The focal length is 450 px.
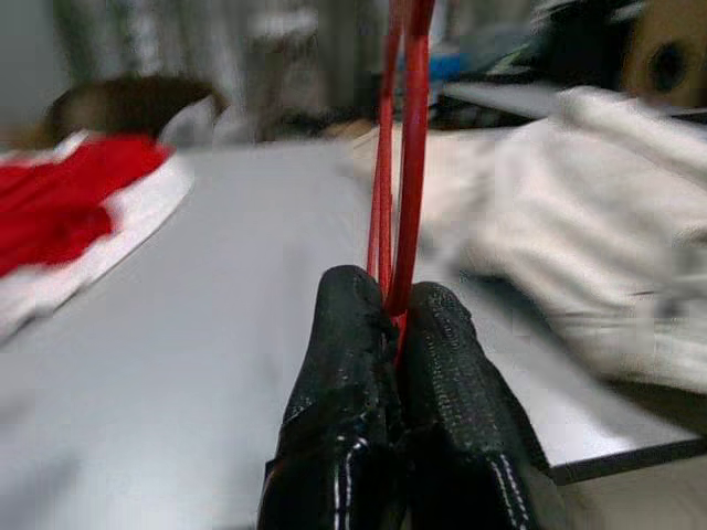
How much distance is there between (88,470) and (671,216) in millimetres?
350

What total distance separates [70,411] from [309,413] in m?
0.261

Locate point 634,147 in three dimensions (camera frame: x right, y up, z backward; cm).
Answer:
(23.5, 9.4, -36.0)

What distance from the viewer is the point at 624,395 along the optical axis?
0.800ft

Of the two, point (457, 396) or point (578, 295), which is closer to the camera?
point (457, 396)

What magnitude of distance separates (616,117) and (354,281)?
1.429ft

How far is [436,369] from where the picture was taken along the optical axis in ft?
0.214

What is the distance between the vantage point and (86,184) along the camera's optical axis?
1.862ft

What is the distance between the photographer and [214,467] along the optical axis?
8.76 inches

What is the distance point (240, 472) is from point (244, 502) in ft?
0.054

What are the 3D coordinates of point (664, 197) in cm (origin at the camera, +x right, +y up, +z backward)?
(20.3, 4.2, -28.1)

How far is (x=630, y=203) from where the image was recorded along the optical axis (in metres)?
0.294

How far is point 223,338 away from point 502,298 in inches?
8.08

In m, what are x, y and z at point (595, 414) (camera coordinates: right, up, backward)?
(0.132, -0.081, -0.235)

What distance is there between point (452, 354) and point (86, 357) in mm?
307

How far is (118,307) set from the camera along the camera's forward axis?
0.353m

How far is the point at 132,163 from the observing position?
2.101ft

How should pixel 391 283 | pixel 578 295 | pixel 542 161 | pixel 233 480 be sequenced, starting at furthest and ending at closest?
pixel 542 161 > pixel 578 295 > pixel 233 480 > pixel 391 283

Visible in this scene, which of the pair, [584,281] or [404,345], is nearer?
[404,345]

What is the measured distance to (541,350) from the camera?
11.05 inches

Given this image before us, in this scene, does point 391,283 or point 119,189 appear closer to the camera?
point 391,283

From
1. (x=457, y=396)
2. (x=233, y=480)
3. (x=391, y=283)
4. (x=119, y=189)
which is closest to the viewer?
(x=457, y=396)

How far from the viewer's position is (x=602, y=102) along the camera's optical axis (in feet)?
1.434
